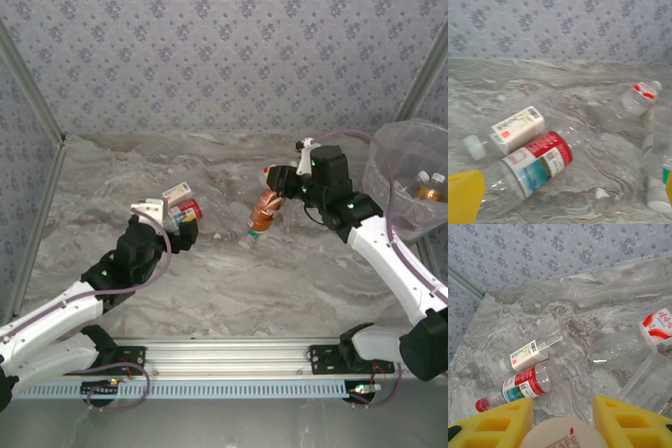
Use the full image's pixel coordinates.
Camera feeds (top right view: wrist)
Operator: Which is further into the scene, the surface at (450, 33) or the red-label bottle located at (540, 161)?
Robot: the surface at (450, 33)
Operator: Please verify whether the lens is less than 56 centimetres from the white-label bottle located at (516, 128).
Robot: yes
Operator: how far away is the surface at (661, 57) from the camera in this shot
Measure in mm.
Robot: around 673 millimetres
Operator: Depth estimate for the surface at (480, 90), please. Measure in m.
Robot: around 0.431 metres
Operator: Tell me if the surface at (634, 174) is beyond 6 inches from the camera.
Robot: yes
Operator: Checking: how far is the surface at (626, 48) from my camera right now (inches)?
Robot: around 24.2 inches
